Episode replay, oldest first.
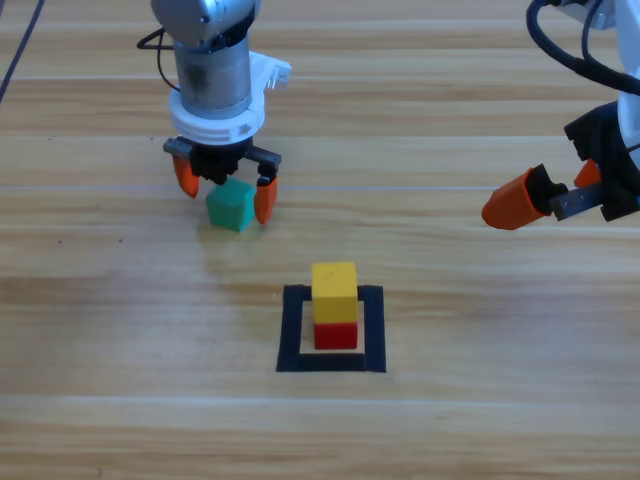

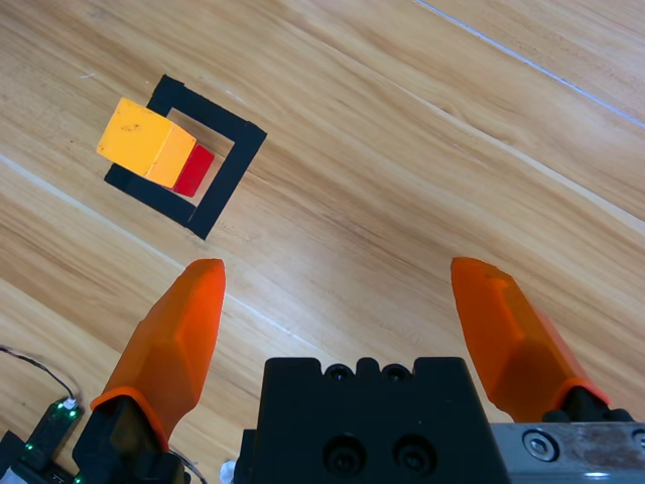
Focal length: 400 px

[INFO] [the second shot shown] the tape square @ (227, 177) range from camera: 32.7 cm
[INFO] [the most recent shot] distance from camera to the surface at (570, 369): 9.1 cm
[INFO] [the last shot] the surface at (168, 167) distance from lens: 26.5 cm
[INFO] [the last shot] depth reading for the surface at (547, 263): 31.4 cm
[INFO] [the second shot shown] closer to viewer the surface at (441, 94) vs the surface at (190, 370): The surface at (190, 370)
